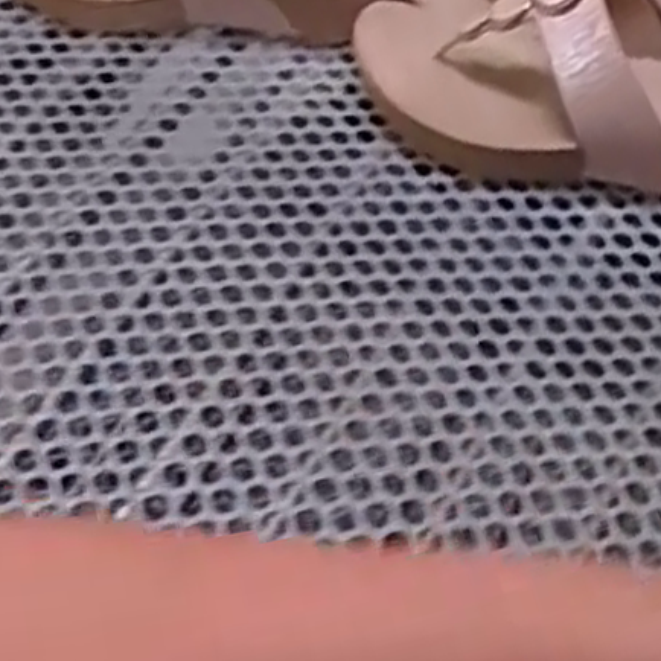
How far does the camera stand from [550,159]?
0.542 meters

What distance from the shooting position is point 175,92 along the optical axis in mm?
587

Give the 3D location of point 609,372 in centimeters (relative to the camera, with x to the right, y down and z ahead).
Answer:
(12.8, 1.9, 49.7)

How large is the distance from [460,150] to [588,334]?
120 mm

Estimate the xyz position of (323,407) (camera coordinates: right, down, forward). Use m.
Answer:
(-0.003, 0.034, 0.485)

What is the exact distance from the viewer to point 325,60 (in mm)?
598

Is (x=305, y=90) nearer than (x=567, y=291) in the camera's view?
No

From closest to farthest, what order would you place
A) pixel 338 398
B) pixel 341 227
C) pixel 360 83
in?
1. pixel 338 398
2. pixel 341 227
3. pixel 360 83

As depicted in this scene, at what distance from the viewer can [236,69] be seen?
0.593 m

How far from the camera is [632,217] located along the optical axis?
0.549m

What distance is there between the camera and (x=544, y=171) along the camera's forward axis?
1.793ft

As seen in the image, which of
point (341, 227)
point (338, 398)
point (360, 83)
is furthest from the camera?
point (360, 83)

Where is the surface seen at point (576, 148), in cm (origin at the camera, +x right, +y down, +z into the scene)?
(12.2, -9.0, 53.4)

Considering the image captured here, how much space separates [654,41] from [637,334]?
0.523ft

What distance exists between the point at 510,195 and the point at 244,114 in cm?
14.8

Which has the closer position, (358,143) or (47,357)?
(47,357)

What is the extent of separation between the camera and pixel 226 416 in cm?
48.2

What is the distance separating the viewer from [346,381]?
49.2 cm

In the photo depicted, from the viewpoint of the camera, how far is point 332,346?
1.642 feet

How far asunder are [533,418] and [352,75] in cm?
22.6

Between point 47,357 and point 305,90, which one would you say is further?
point 305,90

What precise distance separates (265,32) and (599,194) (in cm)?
20.5

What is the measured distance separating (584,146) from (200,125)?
0.655 feet
